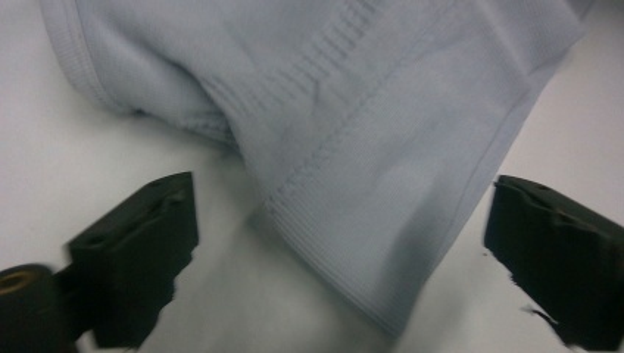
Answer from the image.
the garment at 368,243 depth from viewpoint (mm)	102
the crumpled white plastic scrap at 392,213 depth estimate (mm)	can't see any crumpled white plastic scrap
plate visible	no
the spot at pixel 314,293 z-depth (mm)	110
